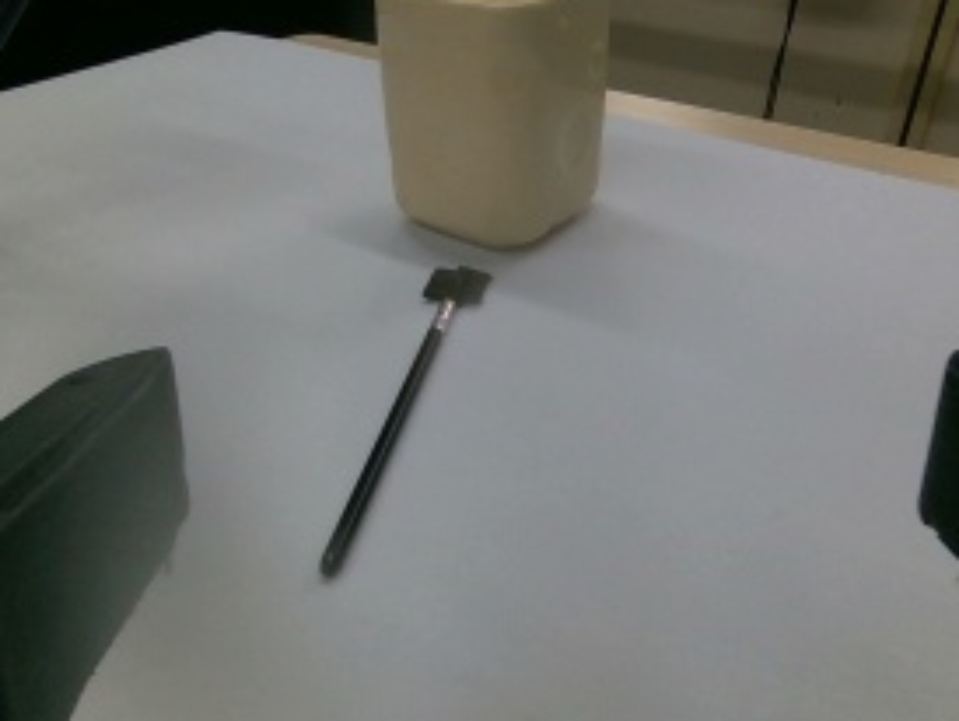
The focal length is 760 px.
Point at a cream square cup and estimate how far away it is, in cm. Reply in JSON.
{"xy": [491, 22], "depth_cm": 28.8}
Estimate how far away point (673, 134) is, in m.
0.465
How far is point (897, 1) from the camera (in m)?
1.296
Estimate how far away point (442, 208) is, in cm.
35.0
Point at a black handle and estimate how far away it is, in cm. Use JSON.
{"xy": [337, 551], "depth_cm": 21.1}
